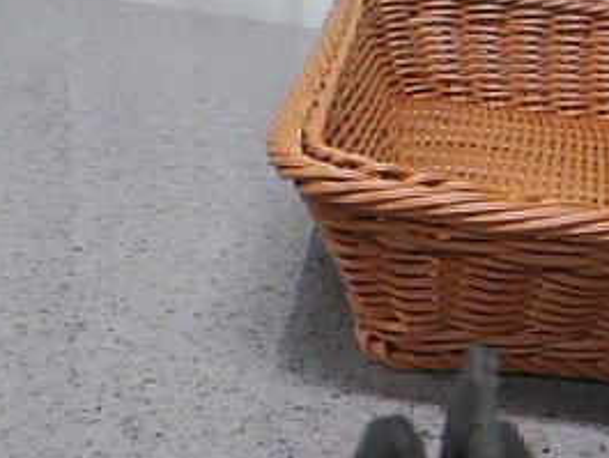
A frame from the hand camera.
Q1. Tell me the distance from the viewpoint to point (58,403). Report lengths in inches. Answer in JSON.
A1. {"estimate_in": 12.1}

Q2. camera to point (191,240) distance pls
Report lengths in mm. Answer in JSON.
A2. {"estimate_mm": 416}

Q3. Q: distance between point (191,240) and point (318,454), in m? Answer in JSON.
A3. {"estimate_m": 0.142}

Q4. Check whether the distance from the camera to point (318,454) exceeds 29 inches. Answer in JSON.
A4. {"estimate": false}

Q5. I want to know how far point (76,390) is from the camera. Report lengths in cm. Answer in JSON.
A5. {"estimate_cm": 31.5}

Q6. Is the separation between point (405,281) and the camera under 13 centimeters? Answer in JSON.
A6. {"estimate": false}

